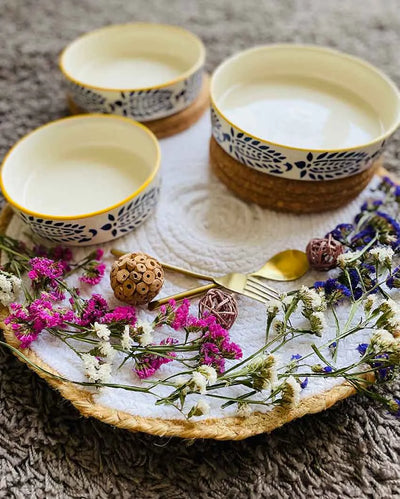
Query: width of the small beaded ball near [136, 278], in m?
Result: 0.039
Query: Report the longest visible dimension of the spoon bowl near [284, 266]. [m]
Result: 0.046
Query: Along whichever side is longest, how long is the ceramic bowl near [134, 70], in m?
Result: 0.132
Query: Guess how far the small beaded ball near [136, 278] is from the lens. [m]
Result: 0.615
